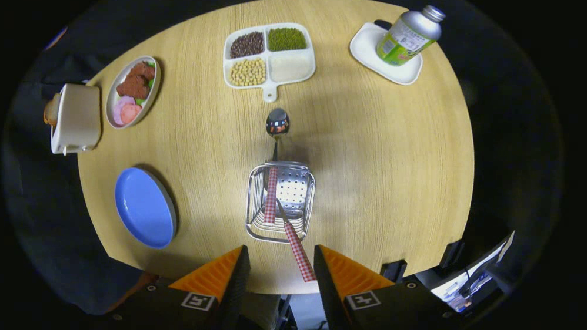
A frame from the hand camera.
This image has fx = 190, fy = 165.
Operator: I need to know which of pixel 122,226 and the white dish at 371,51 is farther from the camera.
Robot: pixel 122,226
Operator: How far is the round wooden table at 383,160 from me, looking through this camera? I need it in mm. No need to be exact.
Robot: 289
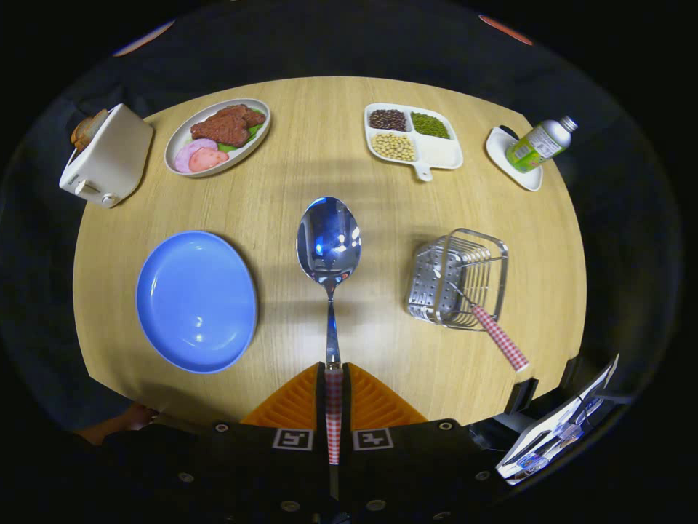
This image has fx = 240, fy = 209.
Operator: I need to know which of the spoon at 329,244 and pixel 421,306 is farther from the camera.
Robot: pixel 421,306
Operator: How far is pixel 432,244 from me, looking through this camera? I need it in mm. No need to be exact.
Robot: 243
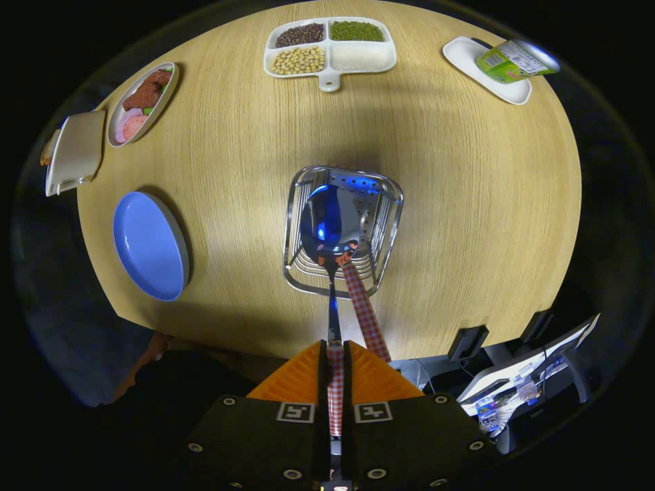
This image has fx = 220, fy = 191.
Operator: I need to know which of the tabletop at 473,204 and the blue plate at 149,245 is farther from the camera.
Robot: blue plate
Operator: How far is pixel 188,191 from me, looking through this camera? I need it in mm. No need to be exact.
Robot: 257
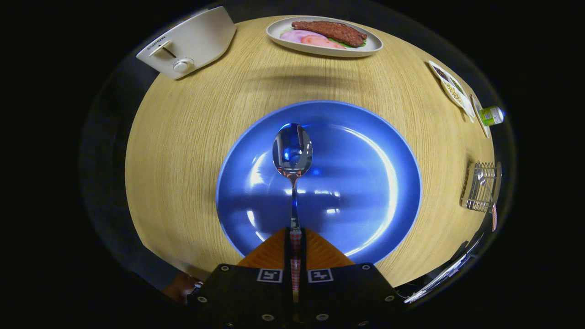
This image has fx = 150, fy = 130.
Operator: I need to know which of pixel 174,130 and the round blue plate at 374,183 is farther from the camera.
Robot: pixel 174,130
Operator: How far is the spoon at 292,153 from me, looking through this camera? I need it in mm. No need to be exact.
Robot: 129
